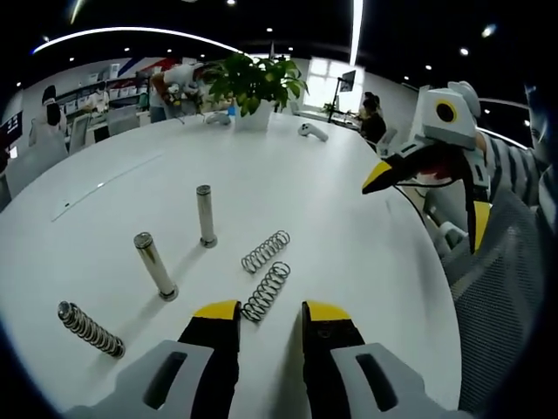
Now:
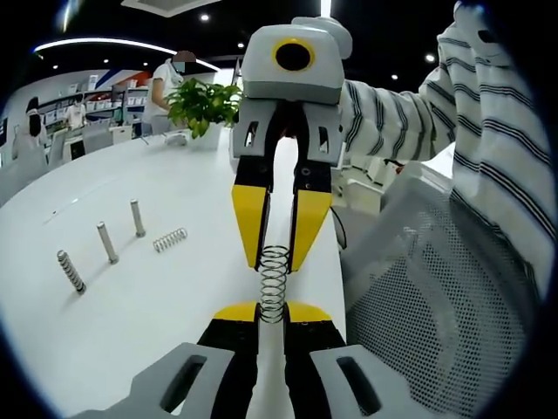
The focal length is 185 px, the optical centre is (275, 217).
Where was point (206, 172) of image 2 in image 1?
[268, 154]
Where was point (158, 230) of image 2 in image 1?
[235, 233]
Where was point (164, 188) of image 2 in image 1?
[222, 170]
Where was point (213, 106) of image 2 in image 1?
[266, 82]
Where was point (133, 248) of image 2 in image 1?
[201, 268]
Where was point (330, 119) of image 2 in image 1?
moved
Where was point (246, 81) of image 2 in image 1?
moved
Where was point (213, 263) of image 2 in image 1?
[339, 286]
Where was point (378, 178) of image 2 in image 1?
hidden
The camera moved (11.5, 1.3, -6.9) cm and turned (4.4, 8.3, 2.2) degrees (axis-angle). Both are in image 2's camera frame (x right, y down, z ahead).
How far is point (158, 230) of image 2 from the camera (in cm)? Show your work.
In image 1: (235, 233)
Lens distortion: too large to triangulate
Depth: about 24.4 cm
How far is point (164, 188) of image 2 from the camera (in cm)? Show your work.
In image 1: (222, 170)
Lens distortion: too large to triangulate
Depth: about 36.5 cm
